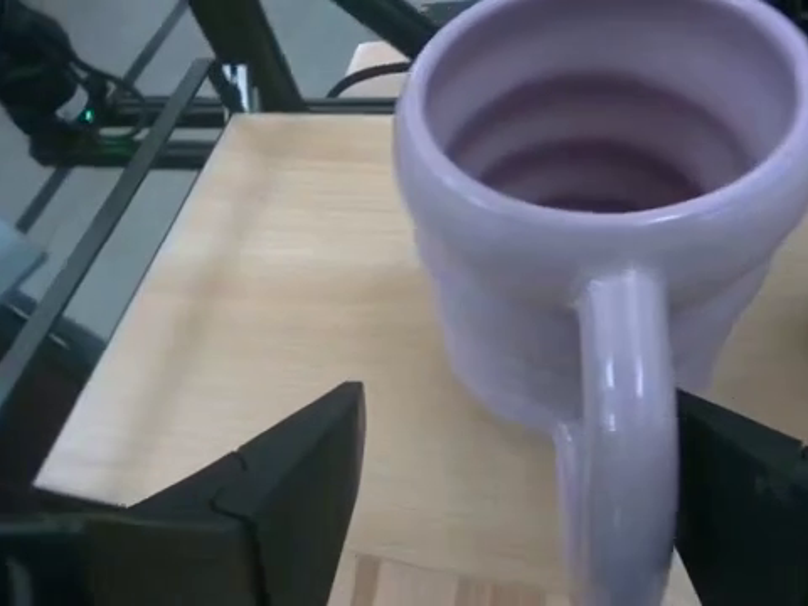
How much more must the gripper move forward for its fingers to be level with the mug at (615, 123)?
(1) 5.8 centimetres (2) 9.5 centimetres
(1)

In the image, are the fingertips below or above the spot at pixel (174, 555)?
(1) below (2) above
(2)

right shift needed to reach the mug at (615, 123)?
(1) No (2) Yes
(2)

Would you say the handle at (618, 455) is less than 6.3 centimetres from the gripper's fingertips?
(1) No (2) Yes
(2)

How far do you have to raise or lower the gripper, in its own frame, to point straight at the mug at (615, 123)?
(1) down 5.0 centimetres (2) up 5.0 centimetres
(2)

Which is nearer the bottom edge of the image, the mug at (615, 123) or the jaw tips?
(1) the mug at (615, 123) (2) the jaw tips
(2)

